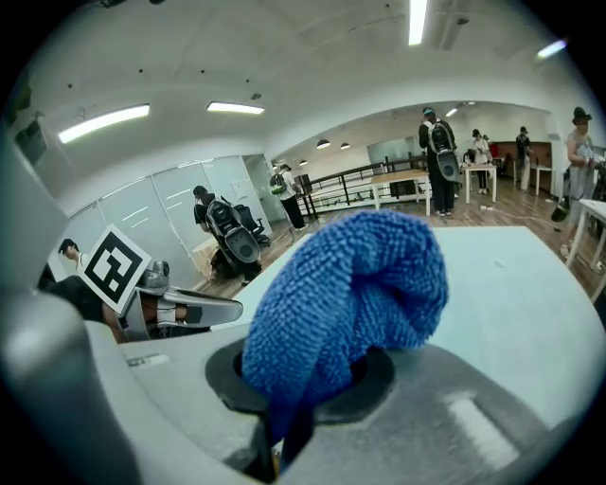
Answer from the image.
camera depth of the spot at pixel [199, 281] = 2.43 m
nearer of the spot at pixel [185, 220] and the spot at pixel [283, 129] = The spot at pixel [185, 220]
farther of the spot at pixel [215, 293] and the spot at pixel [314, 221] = The spot at pixel [314, 221]
